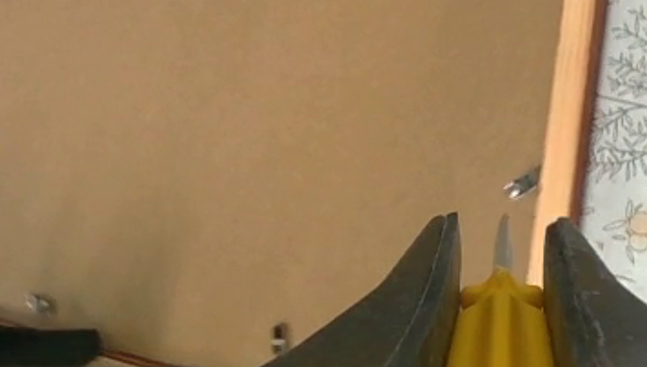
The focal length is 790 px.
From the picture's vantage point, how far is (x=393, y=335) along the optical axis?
89 mm

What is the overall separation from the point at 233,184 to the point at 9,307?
172mm

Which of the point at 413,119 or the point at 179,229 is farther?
the point at 179,229

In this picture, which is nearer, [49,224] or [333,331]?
[333,331]

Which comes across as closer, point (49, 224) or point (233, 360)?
point (233, 360)

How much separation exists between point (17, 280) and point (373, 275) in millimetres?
235

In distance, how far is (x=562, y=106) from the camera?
318mm

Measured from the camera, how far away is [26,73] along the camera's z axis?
50.9 centimetres

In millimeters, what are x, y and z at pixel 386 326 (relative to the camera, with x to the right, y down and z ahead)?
(7, 16, 92)

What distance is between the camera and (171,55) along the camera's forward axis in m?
0.445

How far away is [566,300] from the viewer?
97 millimetres

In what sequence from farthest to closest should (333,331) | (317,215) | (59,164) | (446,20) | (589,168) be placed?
(59,164) → (317,215) → (446,20) → (589,168) → (333,331)

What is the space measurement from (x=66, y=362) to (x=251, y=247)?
0.115 m

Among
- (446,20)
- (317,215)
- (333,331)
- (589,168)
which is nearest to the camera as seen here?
(333,331)

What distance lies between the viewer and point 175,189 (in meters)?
0.437

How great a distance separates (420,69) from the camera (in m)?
0.361

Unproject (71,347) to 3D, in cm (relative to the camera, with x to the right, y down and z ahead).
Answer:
(-12.3, 8.3, 44.4)

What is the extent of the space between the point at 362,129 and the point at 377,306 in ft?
0.915

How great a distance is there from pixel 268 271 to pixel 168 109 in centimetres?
10.7

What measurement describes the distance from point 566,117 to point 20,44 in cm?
34.3

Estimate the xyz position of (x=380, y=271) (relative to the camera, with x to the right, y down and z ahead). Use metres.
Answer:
(0.027, 0.040, 0.367)

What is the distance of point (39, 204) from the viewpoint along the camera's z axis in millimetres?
495

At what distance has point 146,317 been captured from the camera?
1.452ft
